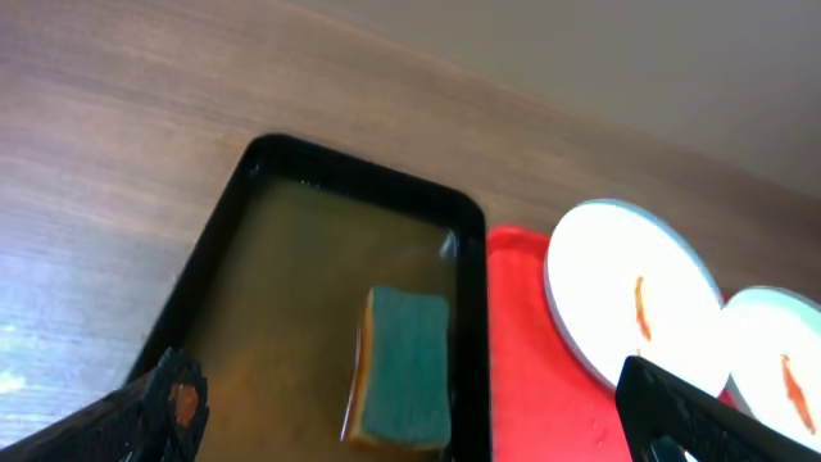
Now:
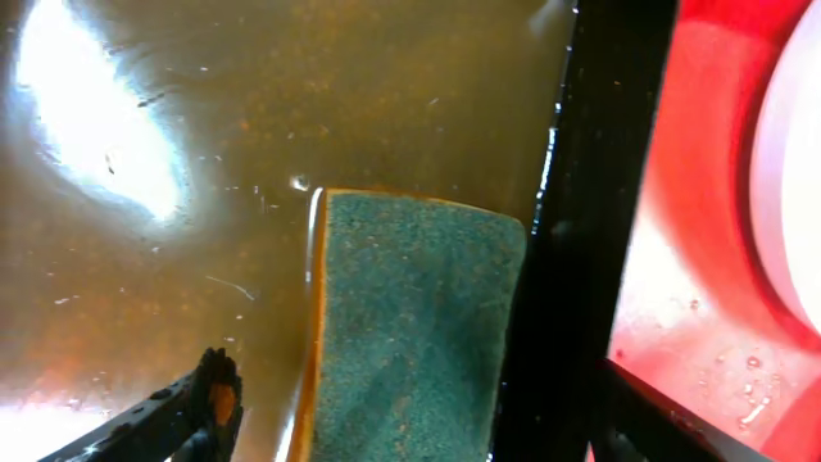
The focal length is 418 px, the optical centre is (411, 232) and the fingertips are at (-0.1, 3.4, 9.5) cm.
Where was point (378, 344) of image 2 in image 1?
[397, 343]
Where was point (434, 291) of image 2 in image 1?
[415, 322]
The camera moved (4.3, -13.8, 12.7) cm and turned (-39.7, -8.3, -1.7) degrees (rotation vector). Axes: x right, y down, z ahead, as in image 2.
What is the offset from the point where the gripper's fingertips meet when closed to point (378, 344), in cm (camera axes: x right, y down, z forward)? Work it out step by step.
In image 1: (397, 343)
Lens distortion: small
Without the rotation = (397, 343) rotated by (39.7, 8.3, 1.7) degrees = (463, 38)
Shift in y = 38 - 344 = -306 px
Pixels from centre = 38 - 232 = -194 px
Depth = (focal length × move down - pixels from centre × move ahead) / shift = (418 × (-13.8) - (-194) × 12.7) / (-306) = (-5768.4 - (-2463.8)) / (-306) = -3304.6 / (-306) = 10.8 cm
Right of the camera = (x - centre x) × depth / focal length = (378 - 411) × 10.8 / 418 = -0.9 cm
Down from the camera = (y - centre y) × depth / focal length = (344 - 232) × 10.8 / 418 = 2.9 cm
From the fingertips = (right, down, depth) - fingertips = (-0.9, 2.9, 10.8) - (-0.1, 3.4, 9.5) = (-0.8, -0.5, 1.3) cm
Would the fingertips close on that exact spot? maybe
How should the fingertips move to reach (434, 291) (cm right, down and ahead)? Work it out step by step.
In image 1: (415, 322)
Lens distortion: small
Without the rotation = (415, 322) rotated by (39.7, 8.3, 1.7) degrees = (484, 14)
Shift in y = 14 - 291 = -277 px
Pixels from centre = 14 - 232 = -218 px
Depth = (focal length × move down - pixels from centre × move ahead) / shift = (418 × (-13.8) - (-218) × 12.7) / (-277) = (-5768.4 - (-2768.6)) / (-277) = -2999.8 / (-277) = 10.8 cm
Right of the camera = (x - centre x) × depth / focal length = (434 - 411) × 10.8 / 418 = 0.6 cm
Down from the camera = (y - centre y) × depth / focal length = (291 - 232) × 10.8 / 418 = 1.5 cm
From the fingertips = (right, down, depth) - fingertips = (0.6, 1.5, 10.8) - (-0.1, 3.4, 9.5) = (0.7, -1.9, 1.3) cm
Would the fingertips close on that exact spot? no
